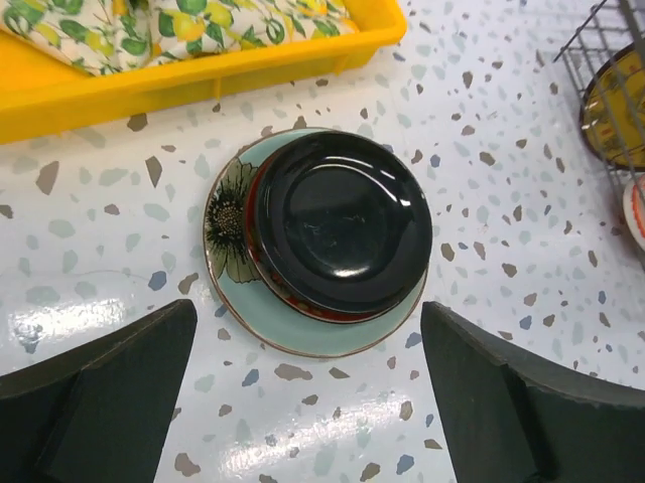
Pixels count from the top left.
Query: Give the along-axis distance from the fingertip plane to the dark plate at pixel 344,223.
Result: About 0.142 m, forward only.
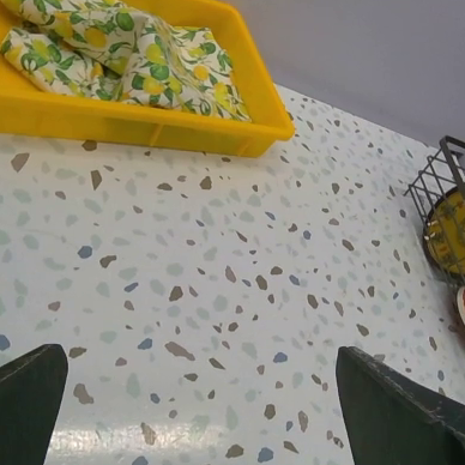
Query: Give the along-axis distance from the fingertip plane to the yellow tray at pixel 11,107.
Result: About 0.317 m, forward only.
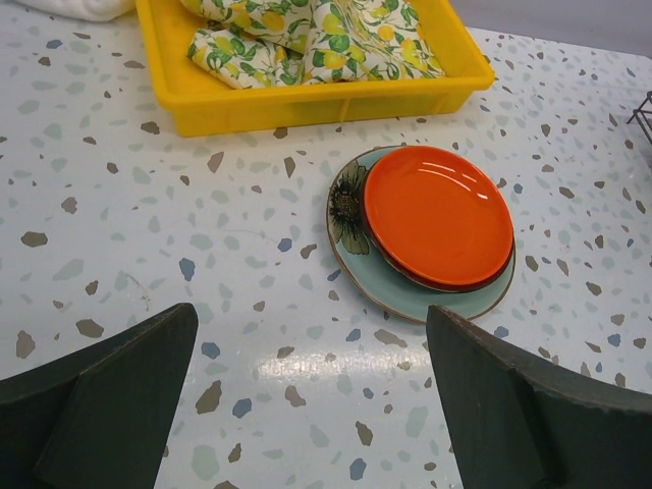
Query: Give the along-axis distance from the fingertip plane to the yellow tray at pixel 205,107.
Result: About 0.248 m, forward only.
